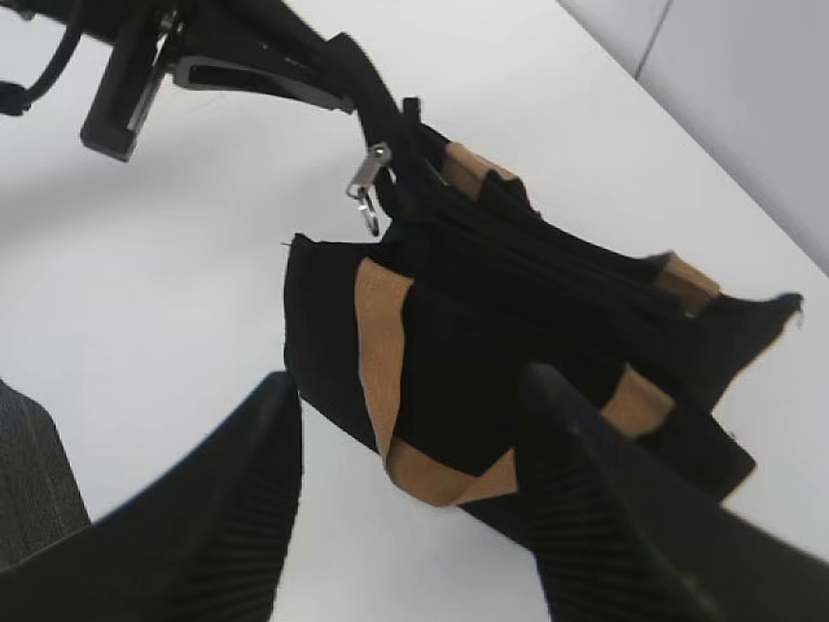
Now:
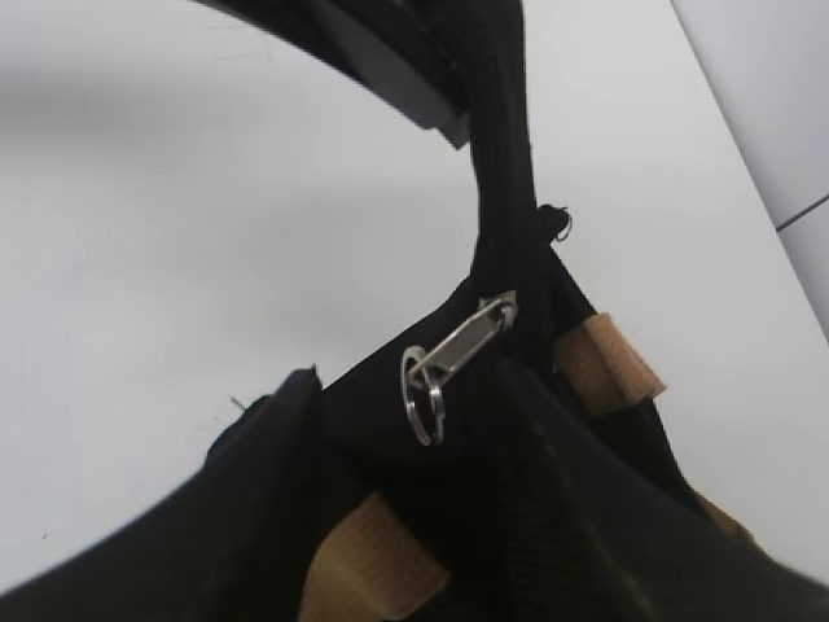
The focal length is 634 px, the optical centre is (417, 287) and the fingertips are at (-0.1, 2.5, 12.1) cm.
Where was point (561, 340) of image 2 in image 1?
[442, 166]
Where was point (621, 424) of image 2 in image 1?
[484, 197]
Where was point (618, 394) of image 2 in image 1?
[475, 180]
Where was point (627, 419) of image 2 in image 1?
[485, 191]
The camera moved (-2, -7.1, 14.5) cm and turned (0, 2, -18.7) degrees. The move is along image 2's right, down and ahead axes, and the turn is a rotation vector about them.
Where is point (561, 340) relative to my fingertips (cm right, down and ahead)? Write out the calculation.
Match in image 1: (442, 166)
Lens distortion: small
Without the rotation = (442, 166) rotated by (0, -2, 18.7) degrees = (458, 177)
Shift in y = 177 - 340 = -163 px
Pixels from centre = 177 - 287 = -110 px
Depth = (focal length * move down - pixels from centre * move ahead) / shift = (634 * (-7.1) - (-110) * 14.5) / (-163) = (-4501.4 - (-1595)) / (-163) = -2906.4 / (-163) = 17.8 cm
Right of the camera = (x - centre x) * depth / focal length = (561 - 417) * 17.8 / 634 = 4.0 cm
Down from the camera = (y - centre y) * depth / focal length = (340 - 287) * 17.8 / 634 = 1.5 cm
Offset = (right, down, depth) - fingertips = (4.0, 1.5, 17.8) - (-0.1, 2.5, 12.1) = (4.1, -1.0, 5.7) cm
If I closed now, would that point be between the fingertips? no
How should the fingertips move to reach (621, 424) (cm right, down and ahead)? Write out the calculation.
Match in image 1: (484, 197)
Lens distortion: small
Without the rotation = (484, 197) rotated by (0, -2, 18.7) degrees = (487, 220)
Shift in y = 220 - 424 = -204 px
Pixels from centre = 220 - 287 = -67 px
Depth = (focal length * move down - pixels from centre * move ahead) / shift = (634 * (-7.1) - (-67) * 14.5) / (-204) = (-4501.4 - (-971.5)) / (-204) = -3529.9 / (-204) = 17.3 cm
Right of the camera = (x - centre x) * depth / focal length = (621 - 417) * 17.3 / 634 = 5.6 cm
Down from the camera = (y - centre y) * depth / focal length = (424 - 287) * 17.3 / 634 = 3.7 cm
Offset = (right, down, depth) - fingertips = (5.6, 3.7, 17.3) - (-0.1, 2.5, 12.1) = (5.7, 1.2, 5.2) cm
If I closed now, would that point be between the fingertips? no
